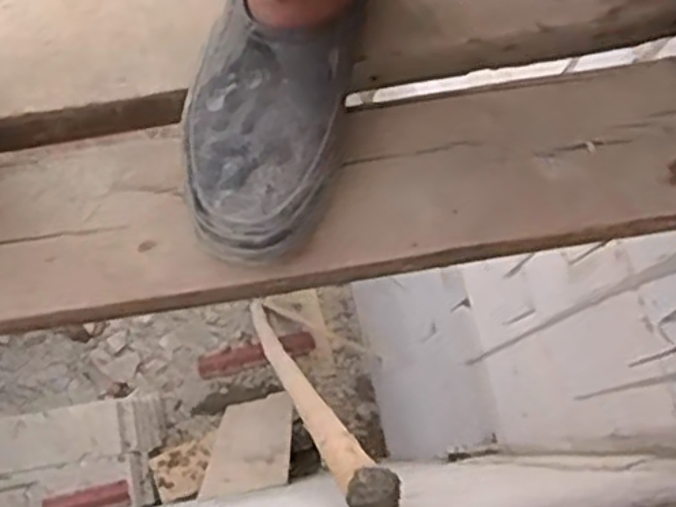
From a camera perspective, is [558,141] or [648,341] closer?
[558,141]

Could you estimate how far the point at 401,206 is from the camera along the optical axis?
61.5cm

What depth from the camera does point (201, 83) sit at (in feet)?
1.945

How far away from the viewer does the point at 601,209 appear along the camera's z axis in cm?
62.3

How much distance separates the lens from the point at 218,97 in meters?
0.583

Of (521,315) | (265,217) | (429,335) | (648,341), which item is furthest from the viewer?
(429,335)

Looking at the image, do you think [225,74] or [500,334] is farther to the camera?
[500,334]

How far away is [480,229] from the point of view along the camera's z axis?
61.3 cm

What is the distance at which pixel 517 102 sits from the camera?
644mm

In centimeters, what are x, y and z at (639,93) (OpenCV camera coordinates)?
(21.9, -11.9, 65.6)

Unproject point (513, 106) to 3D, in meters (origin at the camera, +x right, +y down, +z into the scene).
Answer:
(0.127, -0.108, 0.643)

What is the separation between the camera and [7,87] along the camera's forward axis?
0.602 meters

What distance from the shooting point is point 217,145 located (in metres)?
0.570

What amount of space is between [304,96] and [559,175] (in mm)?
195

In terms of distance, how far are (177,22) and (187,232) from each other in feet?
0.553

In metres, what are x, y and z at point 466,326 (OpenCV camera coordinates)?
(0.295, 0.168, 2.074)

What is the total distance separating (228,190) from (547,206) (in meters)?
0.227

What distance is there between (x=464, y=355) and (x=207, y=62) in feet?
5.463

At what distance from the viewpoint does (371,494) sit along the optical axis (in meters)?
1.069

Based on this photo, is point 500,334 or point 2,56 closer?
point 2,56

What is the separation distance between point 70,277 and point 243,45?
201mm

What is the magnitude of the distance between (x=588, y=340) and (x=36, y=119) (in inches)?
41.36

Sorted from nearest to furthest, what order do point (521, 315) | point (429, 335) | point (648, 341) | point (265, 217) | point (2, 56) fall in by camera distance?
point (265, 217) < point (2, 56) < point (648, 341) < point (521, 315) < point (429, 335)
